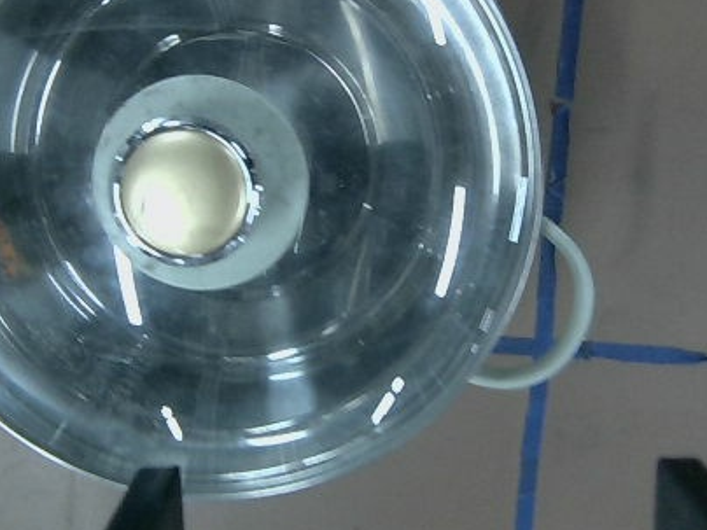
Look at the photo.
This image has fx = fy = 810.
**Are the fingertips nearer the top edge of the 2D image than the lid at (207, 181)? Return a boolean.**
False

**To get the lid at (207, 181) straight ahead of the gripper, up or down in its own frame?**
Up

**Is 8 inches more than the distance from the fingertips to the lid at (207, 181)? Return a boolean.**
True

